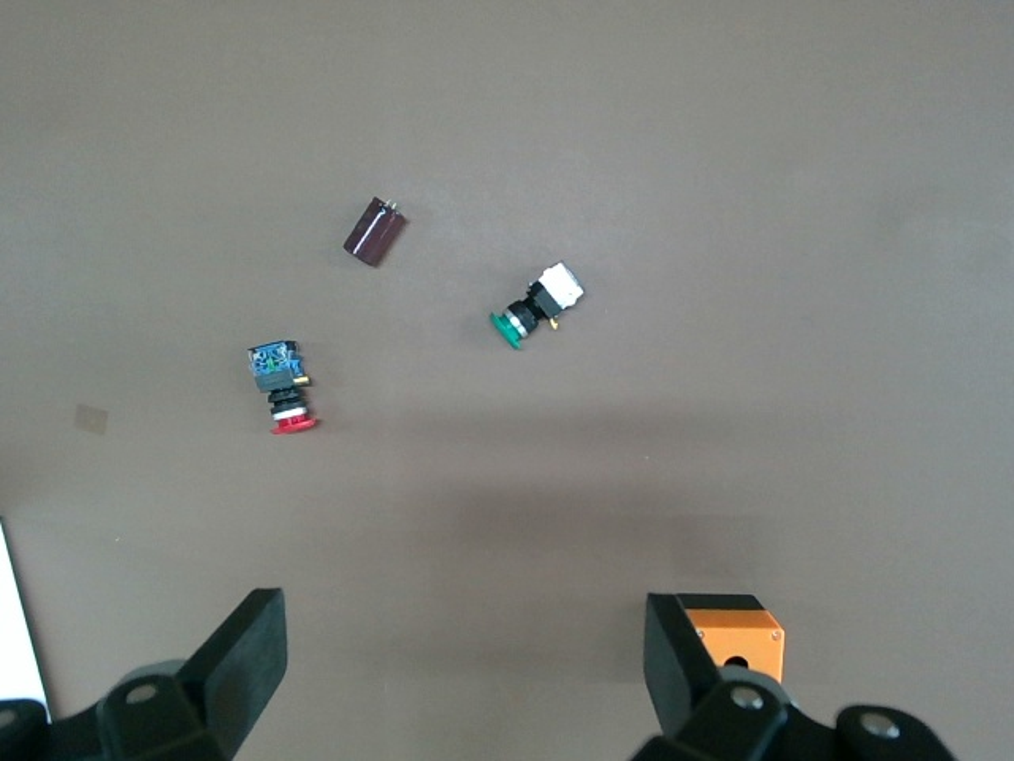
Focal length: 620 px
[INFO] width across the small purple block @ column 382, row 221: 3.4 cm
[INFO] the small purple block @ column 382, row 221 depth value: 51.3 cm
[INFO] the small purple block @ column 382, row 221 maximum length: 5.3 cm
